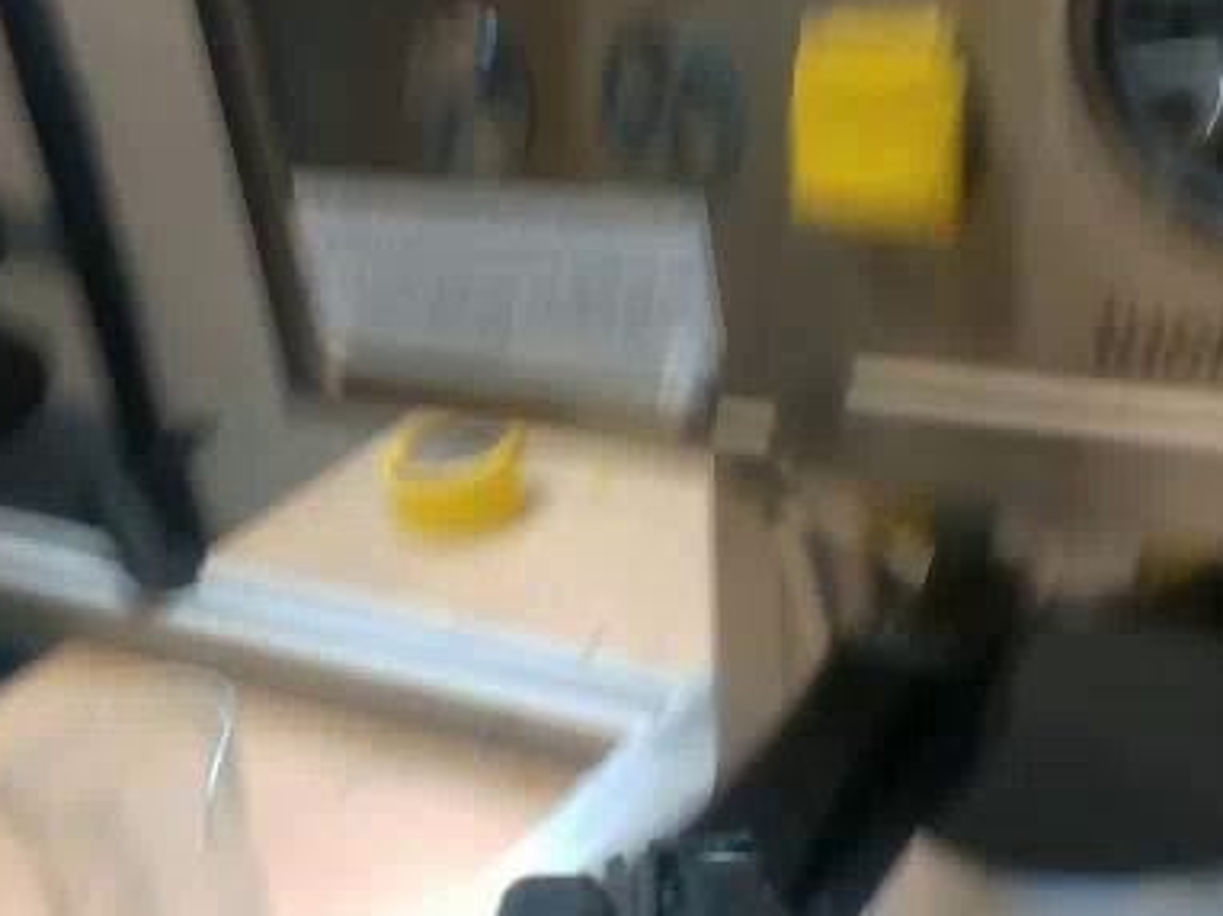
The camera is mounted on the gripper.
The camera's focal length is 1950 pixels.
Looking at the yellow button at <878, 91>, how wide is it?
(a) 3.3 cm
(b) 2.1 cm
(b) 2.1 cm

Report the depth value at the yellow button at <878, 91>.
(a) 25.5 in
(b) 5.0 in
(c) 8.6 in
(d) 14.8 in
(c) 8.6 in

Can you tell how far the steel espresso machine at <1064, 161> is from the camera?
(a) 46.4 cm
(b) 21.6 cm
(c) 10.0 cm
(b) 21.6 cm

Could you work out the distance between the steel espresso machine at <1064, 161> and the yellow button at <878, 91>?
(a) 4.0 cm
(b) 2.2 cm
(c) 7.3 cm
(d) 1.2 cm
(b) 2.2 cm

